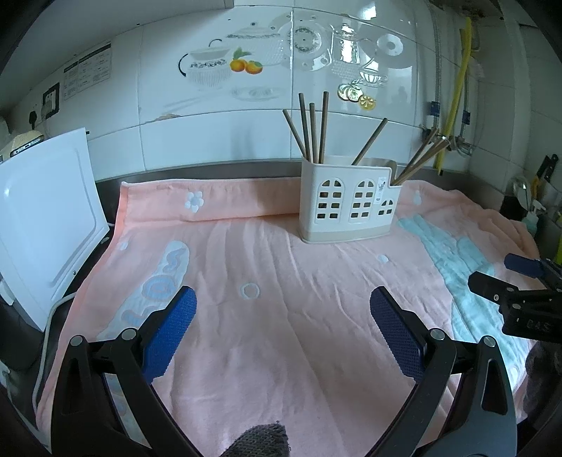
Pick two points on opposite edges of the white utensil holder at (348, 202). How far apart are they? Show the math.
Actual size ≈ 15.6 cm
Edge pixels: (348, 241), (352, 157)
Size in pixels = √((352 - 348)² + (241 - 157)²) = 84 px
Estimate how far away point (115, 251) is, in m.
0.329
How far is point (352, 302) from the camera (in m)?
0.265
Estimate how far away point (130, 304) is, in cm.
23.7
